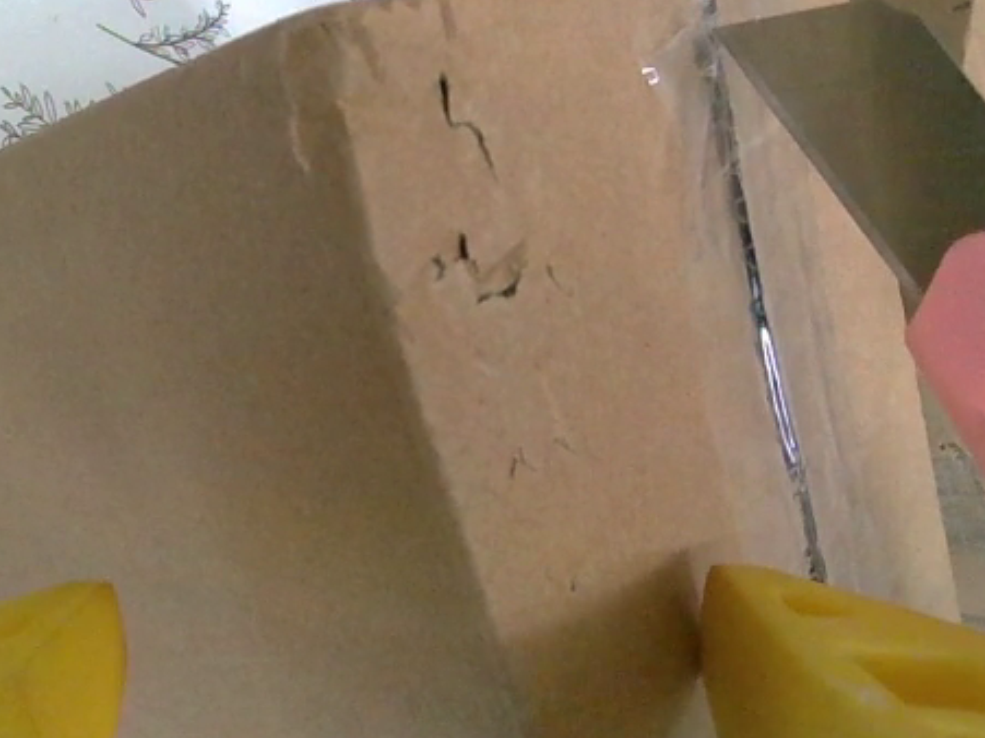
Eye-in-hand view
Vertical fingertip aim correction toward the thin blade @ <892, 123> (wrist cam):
up
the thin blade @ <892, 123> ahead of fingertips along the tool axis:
2 centimetres
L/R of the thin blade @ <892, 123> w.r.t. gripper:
right
